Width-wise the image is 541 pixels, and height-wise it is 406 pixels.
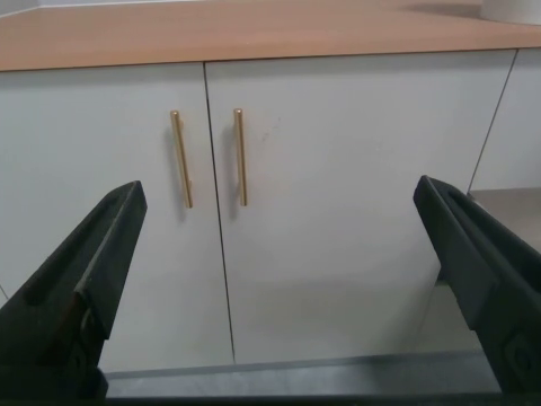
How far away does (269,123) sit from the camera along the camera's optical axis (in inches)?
19.53

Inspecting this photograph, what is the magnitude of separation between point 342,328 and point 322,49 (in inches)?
21.99

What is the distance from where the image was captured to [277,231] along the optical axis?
1.978 feet

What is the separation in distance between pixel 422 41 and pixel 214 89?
0.854 ft

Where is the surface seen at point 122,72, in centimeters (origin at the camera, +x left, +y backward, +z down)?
(17.8, -43.6, -15.6)

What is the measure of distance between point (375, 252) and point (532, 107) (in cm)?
31.3

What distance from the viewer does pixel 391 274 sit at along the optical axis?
69.2 cm

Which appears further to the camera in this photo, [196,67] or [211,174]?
[211,174]

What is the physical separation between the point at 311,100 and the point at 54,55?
1.021 feet

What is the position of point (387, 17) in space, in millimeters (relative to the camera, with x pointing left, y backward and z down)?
(-188, -607, -300)

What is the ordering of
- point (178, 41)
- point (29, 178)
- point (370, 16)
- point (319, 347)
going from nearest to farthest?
point (178, 41) → point (29, 178) → point (370, 16) → point (319, 347)

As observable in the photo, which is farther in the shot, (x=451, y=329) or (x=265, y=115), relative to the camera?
(x=451, y=329)

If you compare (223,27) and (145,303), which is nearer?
(223,27)

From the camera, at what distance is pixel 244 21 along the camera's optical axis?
577mm

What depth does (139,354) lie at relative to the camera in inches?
29.50

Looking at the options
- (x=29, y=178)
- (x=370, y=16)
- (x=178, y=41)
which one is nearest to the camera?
(x=178, y=41)

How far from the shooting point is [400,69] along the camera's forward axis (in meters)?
0.477

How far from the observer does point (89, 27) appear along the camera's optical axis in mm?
545

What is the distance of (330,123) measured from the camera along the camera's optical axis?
507 millimetres

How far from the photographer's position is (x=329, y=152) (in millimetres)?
533

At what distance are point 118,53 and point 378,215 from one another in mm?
443

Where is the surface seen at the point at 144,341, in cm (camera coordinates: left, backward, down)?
(25.3, -72.4, 27.8)

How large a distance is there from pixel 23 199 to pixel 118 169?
5.97 inches
